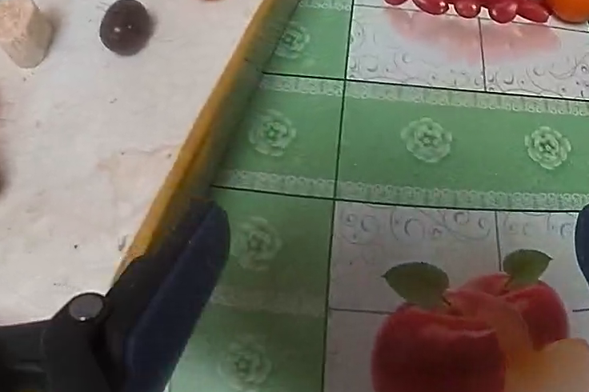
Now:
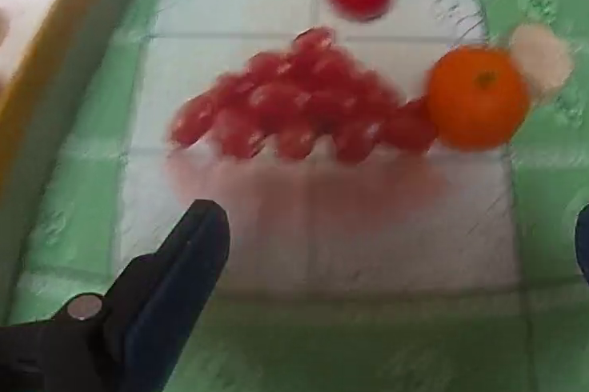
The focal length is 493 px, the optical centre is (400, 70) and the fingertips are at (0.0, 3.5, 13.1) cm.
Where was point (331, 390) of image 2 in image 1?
[498, 149]
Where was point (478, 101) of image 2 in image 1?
out of view
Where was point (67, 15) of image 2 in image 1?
out of view
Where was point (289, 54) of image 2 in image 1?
out of view
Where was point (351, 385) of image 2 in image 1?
[510, 146]
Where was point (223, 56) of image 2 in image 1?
out of view
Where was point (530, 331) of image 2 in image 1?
out of view
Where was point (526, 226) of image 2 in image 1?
out of view
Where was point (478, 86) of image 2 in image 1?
out of view
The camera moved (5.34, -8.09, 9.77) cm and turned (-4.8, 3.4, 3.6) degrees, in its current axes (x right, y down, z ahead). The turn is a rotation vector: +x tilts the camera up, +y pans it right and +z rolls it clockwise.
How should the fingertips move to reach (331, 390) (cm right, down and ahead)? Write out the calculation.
Match in image 1: (498, 149)
Lens distortion: too large to triangulate
Depth: about 12.3 cm
Right of the camera: about -2.0 cm
Down from the camera: about 9.5 cm
From the fingertips = (right, down, depth) - fingertips = (-2.0, 9.5, 12.3) - (0.0, 3.5, 13.1) = (-2.0, 6.0, -0.8) cm
Would the fingertips close on that exact spot? no
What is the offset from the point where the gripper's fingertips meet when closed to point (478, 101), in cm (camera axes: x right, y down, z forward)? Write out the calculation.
Match in image 1: out of view, so can't triangulate
Depth: about 15.1 cm
Right of the camera = (x - centre x) * depth / focal length = (478 - 400) * 15.1 / 493 = 2.4 cm
Down from the camera = (y - centre y) * depth / focal length = (101 - 70) * 15.1 / 493 = 0.9 cm
From the fingertips = (right, down, depth) - fingertips = (2.4, 0.9, 15.1) - (0.0, 3.5, 13.1) = (2.4, -2.6, 2.0) cm
Would the fingertips close on that exact spot? no
